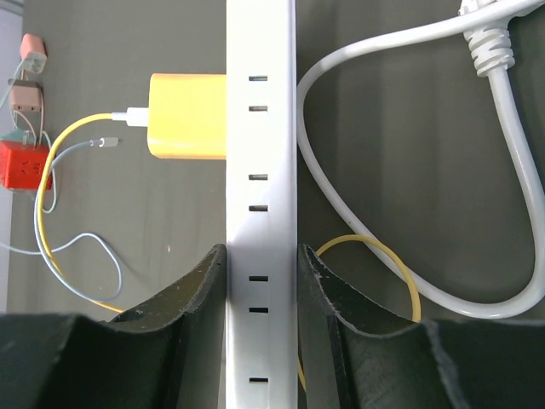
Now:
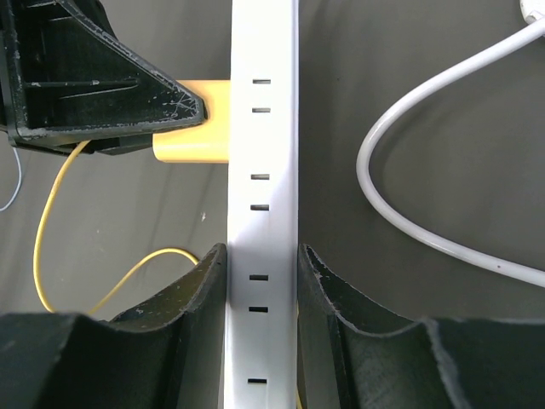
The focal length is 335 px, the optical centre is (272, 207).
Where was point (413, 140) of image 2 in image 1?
hidden
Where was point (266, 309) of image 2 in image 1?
moved
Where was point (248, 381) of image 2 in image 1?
moved
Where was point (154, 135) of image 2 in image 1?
moved
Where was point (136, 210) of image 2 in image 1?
[123, 256]
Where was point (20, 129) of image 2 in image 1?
moved
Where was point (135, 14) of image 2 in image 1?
[97, 100]
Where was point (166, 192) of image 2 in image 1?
[140, 234]
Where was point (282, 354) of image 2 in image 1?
moved
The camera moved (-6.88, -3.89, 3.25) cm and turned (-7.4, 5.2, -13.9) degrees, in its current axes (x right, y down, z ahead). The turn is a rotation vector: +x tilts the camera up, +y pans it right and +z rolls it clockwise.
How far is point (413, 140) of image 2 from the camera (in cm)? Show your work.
In image 1: hidden, so can't triangulate
Depth ≈ 17.7 cm
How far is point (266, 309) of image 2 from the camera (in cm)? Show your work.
In image 1: it moved, so can't triangulate
Depth ≈ 14.2 cm
